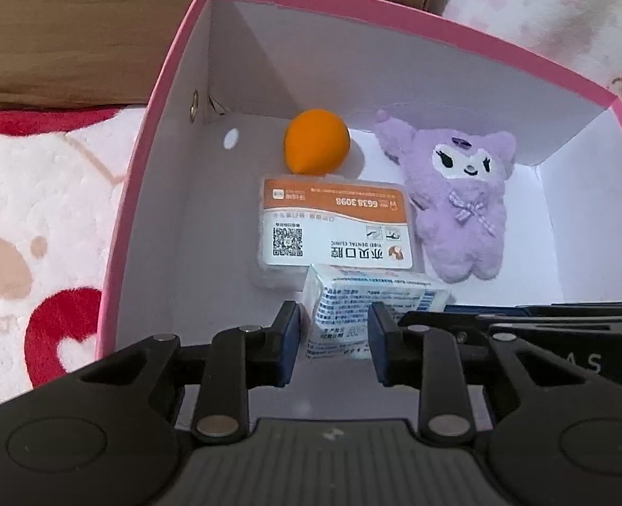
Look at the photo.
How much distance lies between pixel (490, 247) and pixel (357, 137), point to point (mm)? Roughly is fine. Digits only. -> 119
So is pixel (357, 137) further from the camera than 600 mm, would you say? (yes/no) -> No.
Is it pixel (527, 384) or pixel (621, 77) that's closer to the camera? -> pixel (527, 384)
